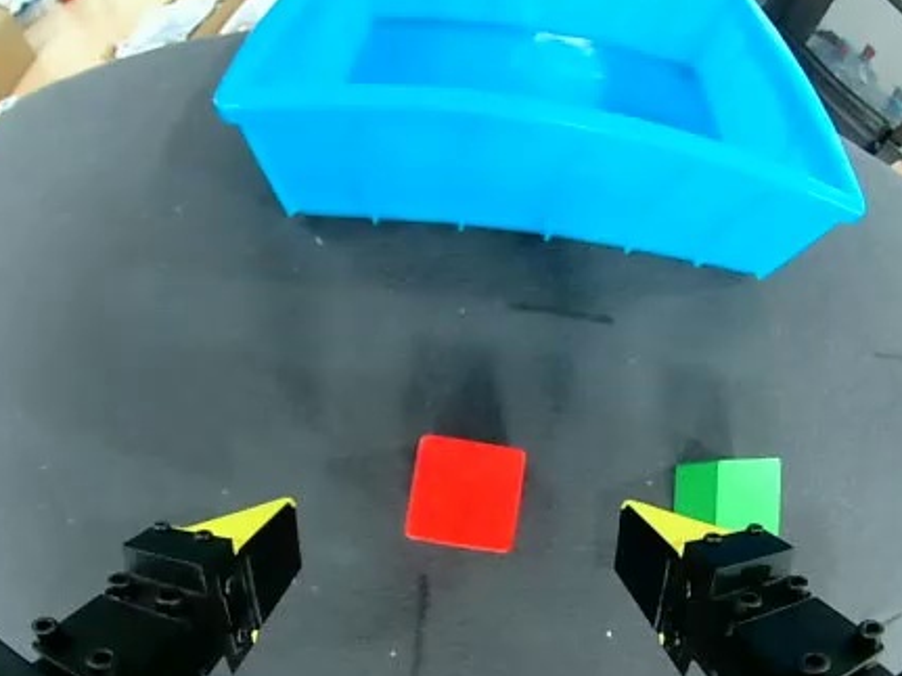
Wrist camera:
1. Putting the small red cube @ x=465, y=501 and the solid green cube @ x=725, y=492 in a lunchbox without changing their sideways order in the image, on which side does the small red cube @ x=465, y=501 end up: right or left?
Left
2. From the viewpoint of someone looking back toward the camera, is the solid green cube @ x=725, y=492 left of the small red cube @ x=465, y=501?
Yes
